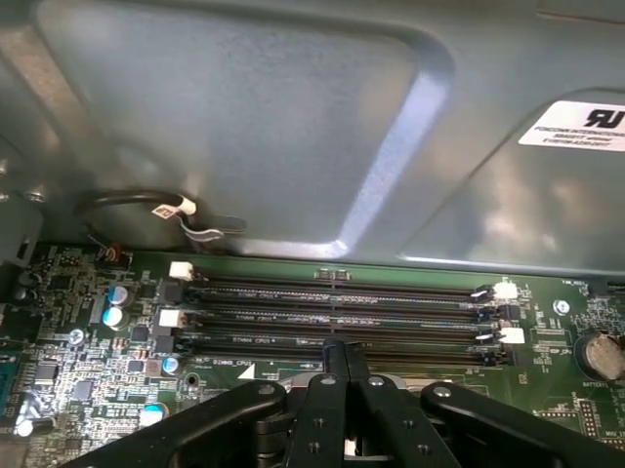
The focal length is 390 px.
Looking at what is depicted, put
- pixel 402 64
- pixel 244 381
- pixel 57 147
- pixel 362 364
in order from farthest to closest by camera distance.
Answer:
1. pixel 244 381
2. pixel 362 364
3. pixel 57 147
4. pixel 402 64

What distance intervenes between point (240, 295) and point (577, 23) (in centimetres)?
15.1

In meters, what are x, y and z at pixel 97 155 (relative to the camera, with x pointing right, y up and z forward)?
(-0.064, 0.025, 0.113)

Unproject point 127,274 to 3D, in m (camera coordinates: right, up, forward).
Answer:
(-0.085, -0.016, 0.175)

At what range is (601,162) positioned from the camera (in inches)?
4.19

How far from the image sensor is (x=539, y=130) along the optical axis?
94 mm

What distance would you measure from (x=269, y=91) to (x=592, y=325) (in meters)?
0.200

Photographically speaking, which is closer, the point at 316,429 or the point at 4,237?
the point at 316,429

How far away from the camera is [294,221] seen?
0.160m

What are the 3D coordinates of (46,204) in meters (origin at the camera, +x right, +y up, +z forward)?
(-0.095, 0.012, 0.136)

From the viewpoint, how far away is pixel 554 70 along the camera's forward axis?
76 mm

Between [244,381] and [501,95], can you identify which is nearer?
[501,95]

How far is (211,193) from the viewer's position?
138 millimetres

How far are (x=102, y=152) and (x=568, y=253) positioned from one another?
19.2cm

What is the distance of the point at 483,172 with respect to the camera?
0.113m

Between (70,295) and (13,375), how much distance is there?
3.6 cm

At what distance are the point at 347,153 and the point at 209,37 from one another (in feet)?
0.164

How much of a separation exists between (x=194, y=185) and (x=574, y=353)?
0.192m

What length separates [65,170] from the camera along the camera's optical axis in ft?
0.387

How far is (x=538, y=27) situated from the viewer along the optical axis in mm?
67

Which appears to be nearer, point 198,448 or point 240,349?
point 198,448

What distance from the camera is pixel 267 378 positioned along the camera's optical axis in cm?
16.7

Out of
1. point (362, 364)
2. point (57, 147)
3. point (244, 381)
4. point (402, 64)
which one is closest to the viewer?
point (402, 64)
